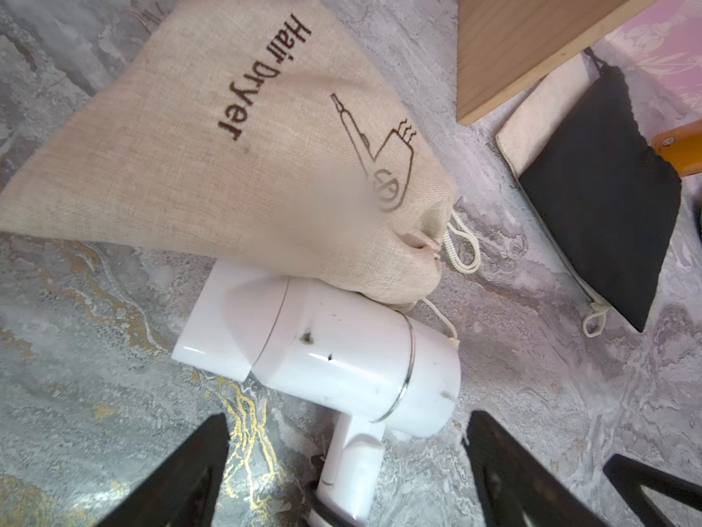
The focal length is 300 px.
Exercise: find the lateral displacement from the fingertips to the black fabric pouch at 599,185. (Unit: cm) Reply in plain English.
29.5 cm right to line up with the black fabric pouch at 599,185.
In 3D, how far are the fingertips from the beige pouch at 248,150? (Unit: cm) Tell me briefly.
10.8 cm in a straight line.
Check whether the white plastic travel dryer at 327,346 sits less than 9 cm away from the jaw tips.
yes
Vertical offset of the black fabric pouch at 599,185 w.r.t. gripper axis, gripper frame. (Unit: cm) Tell me briefly.
Target offset 0.3 cm up.
